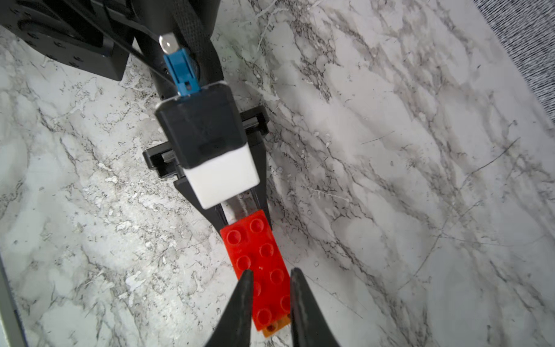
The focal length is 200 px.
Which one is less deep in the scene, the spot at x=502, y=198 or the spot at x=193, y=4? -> In the comparison between the spot at x=502, y=198 and the spot at x=193, y=4, the closer to the camera is the spot at x=193, y=4.
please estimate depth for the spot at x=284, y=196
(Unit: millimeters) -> The z-distance from the camera to the spot at x=284, y=196 is 246 millimetres.
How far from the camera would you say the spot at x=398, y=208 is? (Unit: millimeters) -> The z-distance from the camera to the spot at x=398, y=208 is 266 millimetres.
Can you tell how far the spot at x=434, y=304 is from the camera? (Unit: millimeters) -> In camera coordinates, the spot at x=434, y=304 has a depth of 254 millimetres.
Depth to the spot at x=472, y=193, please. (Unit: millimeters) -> In this image, the depth of the spot at x=472, y=193 is roughly 286 millimetres.
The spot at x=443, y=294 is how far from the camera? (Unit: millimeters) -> Judging by eye, the spot at x=443, y=294 is 257 millimetres from the camera.
